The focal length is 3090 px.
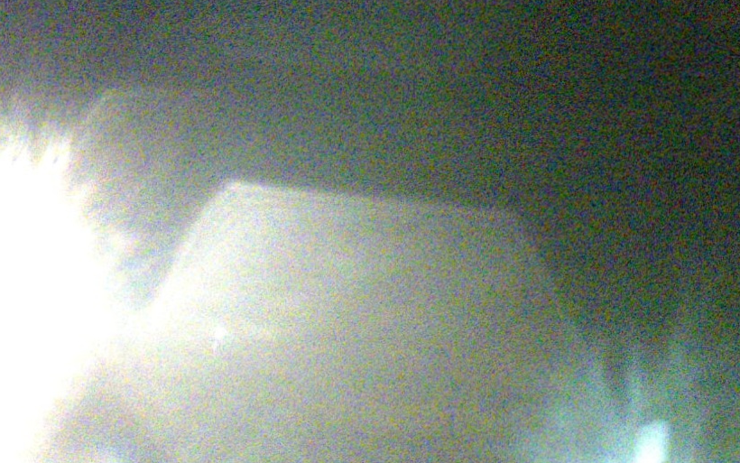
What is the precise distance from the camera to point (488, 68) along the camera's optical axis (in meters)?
48.6

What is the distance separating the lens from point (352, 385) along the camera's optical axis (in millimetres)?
45261

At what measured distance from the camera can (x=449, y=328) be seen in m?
50.2

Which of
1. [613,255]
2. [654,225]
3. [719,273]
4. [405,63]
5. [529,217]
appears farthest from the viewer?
[405,63]

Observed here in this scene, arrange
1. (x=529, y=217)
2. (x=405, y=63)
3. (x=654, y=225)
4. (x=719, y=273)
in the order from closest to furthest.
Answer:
1. (x=719, y=273)
2. (x=654, y=225)
3. (x=529, y=217)
4. (x=405, y=63)

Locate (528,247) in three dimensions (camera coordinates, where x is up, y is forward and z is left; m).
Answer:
(-0.27, 50.93, -2.60)

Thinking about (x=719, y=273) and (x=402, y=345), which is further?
(x=402, y=345)

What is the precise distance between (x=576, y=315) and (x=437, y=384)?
3584 mm

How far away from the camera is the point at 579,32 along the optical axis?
3983 centimetres

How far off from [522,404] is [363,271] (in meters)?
35.5

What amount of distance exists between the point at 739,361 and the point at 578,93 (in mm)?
15678

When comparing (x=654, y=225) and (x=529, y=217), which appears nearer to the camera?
(x=654, y=225)

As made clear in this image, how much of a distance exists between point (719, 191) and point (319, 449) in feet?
30.8

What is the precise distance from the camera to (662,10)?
35.9 meters

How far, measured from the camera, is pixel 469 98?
50.3 meters

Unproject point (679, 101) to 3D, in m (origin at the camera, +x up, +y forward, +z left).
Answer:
(1.64, 39.75, -3.94)

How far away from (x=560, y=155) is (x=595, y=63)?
477 cm

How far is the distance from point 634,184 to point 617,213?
17.5 inches

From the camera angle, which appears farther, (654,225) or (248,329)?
(248,329)

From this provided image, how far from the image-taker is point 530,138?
161ft

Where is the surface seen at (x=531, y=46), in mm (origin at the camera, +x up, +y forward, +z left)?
(2649, 45002, -2330)

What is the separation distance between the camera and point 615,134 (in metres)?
42.3

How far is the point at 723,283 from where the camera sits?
36332 mm
